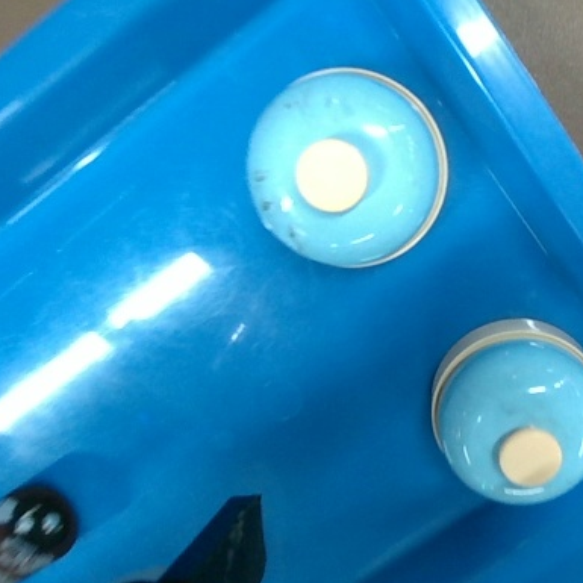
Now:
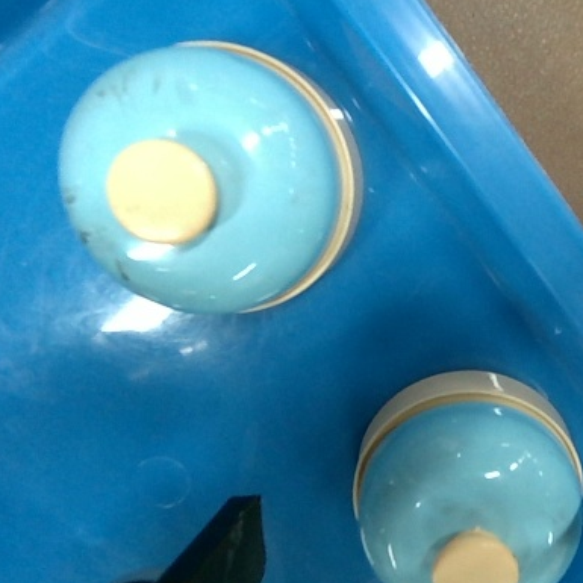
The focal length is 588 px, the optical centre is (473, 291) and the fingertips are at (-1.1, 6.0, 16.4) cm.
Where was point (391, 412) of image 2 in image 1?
[461, 349]
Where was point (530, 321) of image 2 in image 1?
[571, 282]
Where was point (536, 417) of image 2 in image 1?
[573, 353]
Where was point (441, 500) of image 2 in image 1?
[504, 406]
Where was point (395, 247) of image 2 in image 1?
[470, 222]
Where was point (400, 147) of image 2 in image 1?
[481, 149]
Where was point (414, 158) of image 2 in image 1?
[492, 157]
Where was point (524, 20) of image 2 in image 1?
[574, 50]
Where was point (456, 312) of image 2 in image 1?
[514, 273]
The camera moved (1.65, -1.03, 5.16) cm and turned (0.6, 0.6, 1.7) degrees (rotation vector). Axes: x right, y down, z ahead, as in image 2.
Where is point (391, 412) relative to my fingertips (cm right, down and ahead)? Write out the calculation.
Same point in image 1: (461, 349)
Lens distortion: small
Corrected for the turn = (461, 349) rotated by (-0.6, -0.6, -1.7) degrees = (457, 356)
Disparity in x = 457 - 391 = 66 px
Pixels from centre = 457 - 473 = -16 px
Depth = (focal length * move right - pixels from centre * move ahead) / disparity = (588 * 1.65 - (-16) * 5.16) / 66 = (970.2 - (-82.56)) / 66 = 1052.76 / 66 = 16.0 cm
Right of the camera = (x - centre x) * depth / focal length = (391 - 473) * 16.0 / 588 = -2.2 cm
Down from the camera = (y - centre y) * depth / focal length = (412 - 291) * 16.0 / 588 = 3.3 cm
From the fingertips = (right, down, depth) - fingertips = (-2.2, 3.3, 16.0) - (-1.1, 6.0, 16.4) = (-1.1, -2.7, -0.4) cm
Is that point where the fingertips would close? no
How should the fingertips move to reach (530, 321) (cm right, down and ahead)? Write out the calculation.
Same point in image 1: (571, 282)
Lens distortion: small
Corrected for the turn = (571, 282) rotated by (-0.6, -0.6, -1.7) degrees = (564, 285)
Disparity in y = 285 - 321 = -36 px
Pixels from centre = 285 - 291 = -6 px
Depth = (focal length * move down - pixels from centre * move ahead) / disparity = (588 * (-1.03) - (-6) * 5.16) / (-36) = (-605.64 - (-30.96)) / (-36) = -574.68 / (-36) = 16.0 cm
Right of the camera = (x - centre x) * depth / focal length = (530 - 473) * 16.0 / 588 = 1.6 cm
Down from the camera = (y - centre y) * depth / focal length = (321 - 291) * 16.0 / 588 = 0.8 cm
From the fingertips = (right, down, depth) - fingertips = (1.6, 0.8, 16.0) - (-1.1, 6.0, 16.4) = (2.7, -5.2, -0.4) cm
Is that point where the fingertips would close? no
